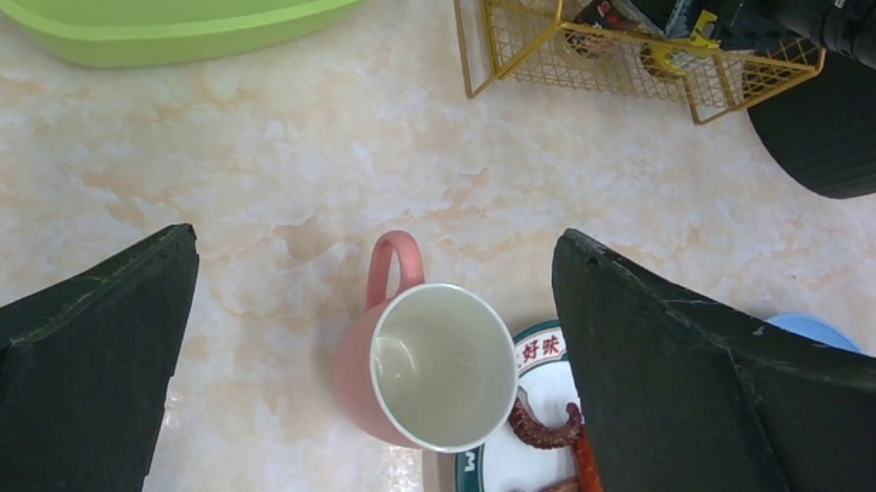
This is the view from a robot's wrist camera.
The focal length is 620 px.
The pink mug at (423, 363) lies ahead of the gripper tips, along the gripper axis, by 7 cm.
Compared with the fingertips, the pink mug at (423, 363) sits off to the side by 3 cm right.
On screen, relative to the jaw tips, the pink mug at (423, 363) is lower.
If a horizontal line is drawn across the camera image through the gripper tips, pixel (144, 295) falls below it.
